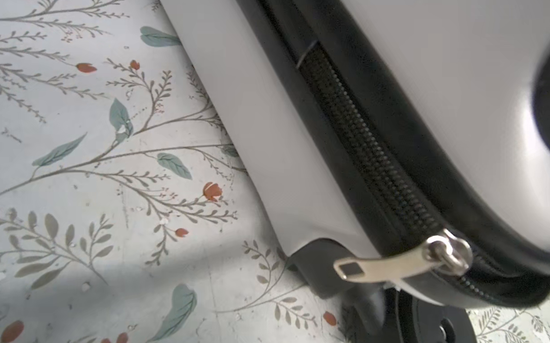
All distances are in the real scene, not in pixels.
What distance separates point (x=40, y=112) from point (x=78, y=257)? A rough figure will do. Say it as you would aloud. Answer: Eight centimetres.
depth from camera for point (x=40, y=112)
A rough figure will do. Say it as you would aloud. Answer: Eighteen centimetres.
Distance of point (x=224, y=210) from the lens? A rough figure will do. Say it as you would aloud. Answer: Nineteen centimetres.
From where the camera sits, does point (x=65, y=109) lie nearer than point (x=78, y=257)? Reply YES or NO. Answer: NO.
What is the depth value of point (x=223, y=251)? A rough figure will do. Say it as you would aloud. Answer: Seventeen centimetres.
How far do you reckon point (x=83, y=230) is from point (x=223, y=251)? A rough figure will do. Say it as you would aloud. Answer: Seven centimetres.
